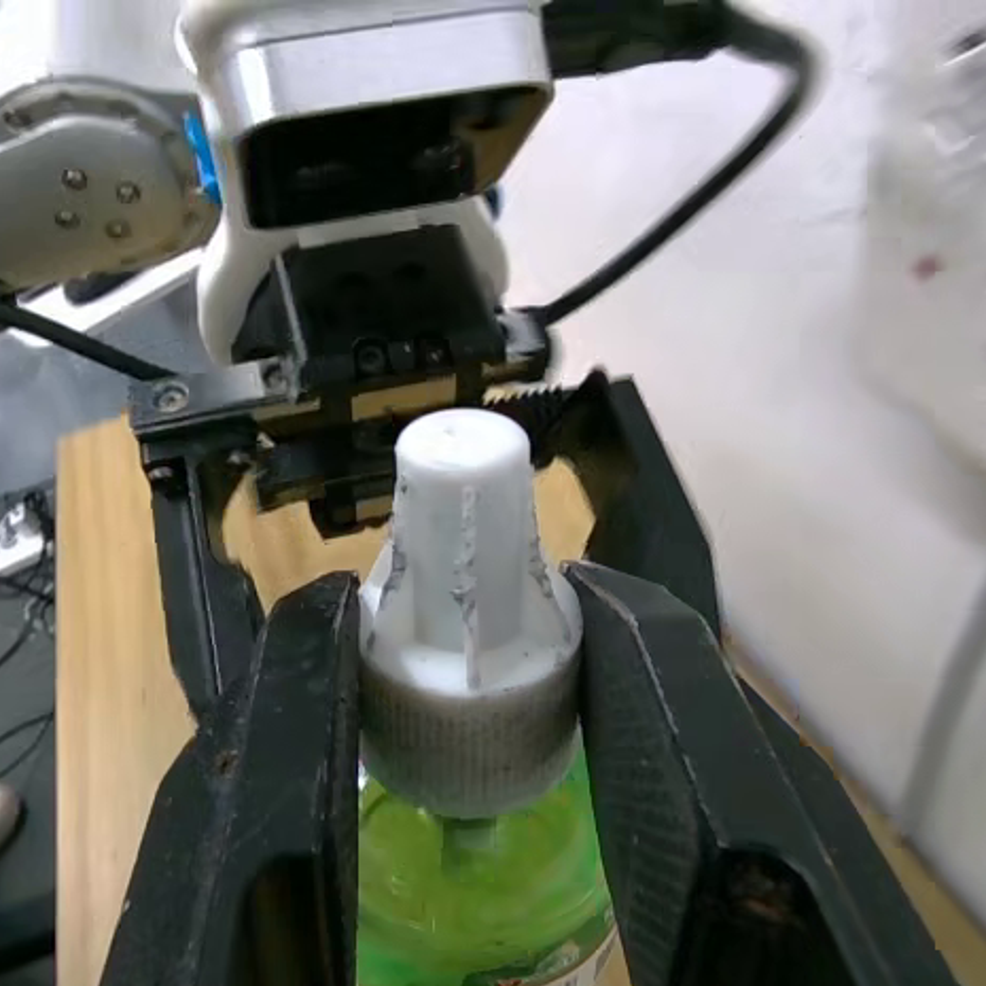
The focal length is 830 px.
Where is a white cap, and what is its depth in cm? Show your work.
Position in the image: (469, 637)
Endpoints: (470, 410), (470, 817)
Size in pixels = 817 − 410 = 407 px
Actual size ≈ 4.5 cm
Depth = focal length × actual size ÷ size in pixels = 830 × 4.5 ÷ 407 = 9.2 cm
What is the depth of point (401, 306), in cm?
14.2
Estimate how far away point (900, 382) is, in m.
0.177
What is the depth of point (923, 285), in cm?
16.4
